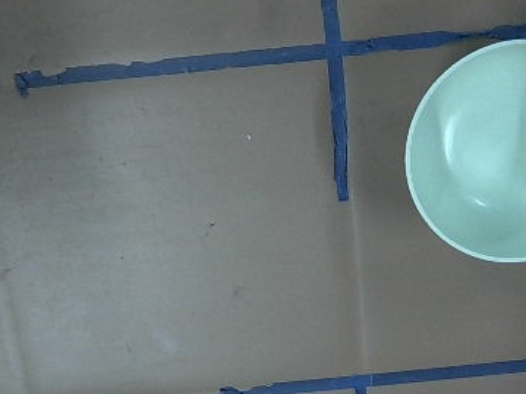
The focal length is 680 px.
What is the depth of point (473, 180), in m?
0.455
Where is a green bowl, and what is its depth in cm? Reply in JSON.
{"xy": [519, 139], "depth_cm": 44.9}
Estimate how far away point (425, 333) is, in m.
0.488
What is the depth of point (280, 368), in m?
0.493
